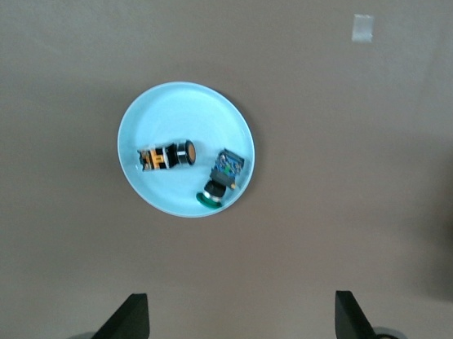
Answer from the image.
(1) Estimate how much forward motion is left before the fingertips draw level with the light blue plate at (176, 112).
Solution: 273 mm
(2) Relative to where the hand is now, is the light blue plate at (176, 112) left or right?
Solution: left
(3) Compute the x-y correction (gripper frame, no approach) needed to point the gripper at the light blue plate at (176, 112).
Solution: left 107 mm, then up 129 mm
